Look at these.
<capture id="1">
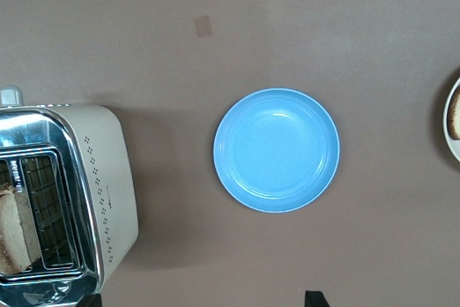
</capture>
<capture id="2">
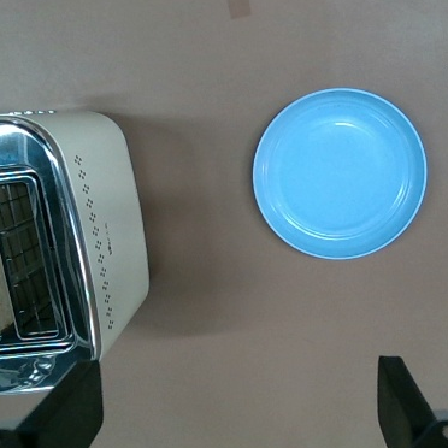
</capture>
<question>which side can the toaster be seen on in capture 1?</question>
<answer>left</answer>
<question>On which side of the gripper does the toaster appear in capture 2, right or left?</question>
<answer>left</answer>
